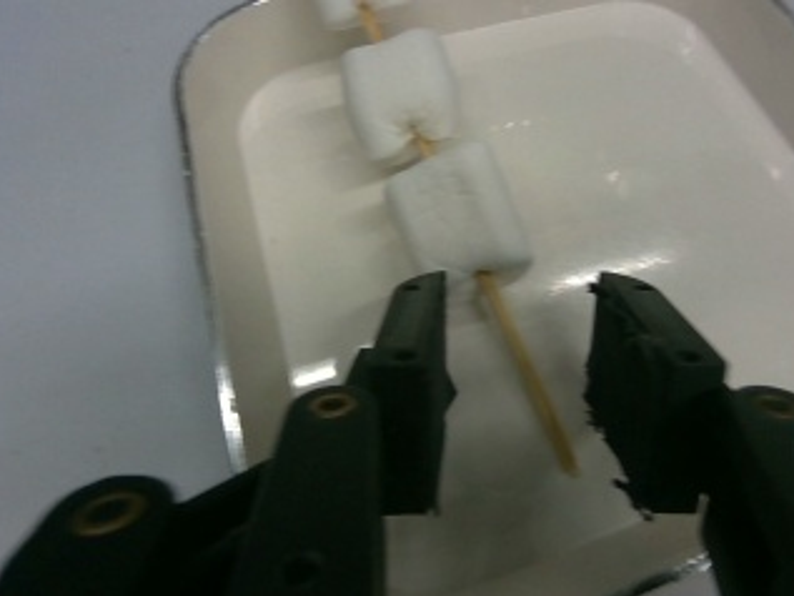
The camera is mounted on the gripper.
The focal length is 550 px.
Input: Jaw opening for the white marshmallow located at [399, 81]? A rough figure will do.
Output: around 1 inch
Input: Is the shallow white tray or is the wooden skewer located at [487, 281] the farther one from the camera?
Output: the shallow white tray
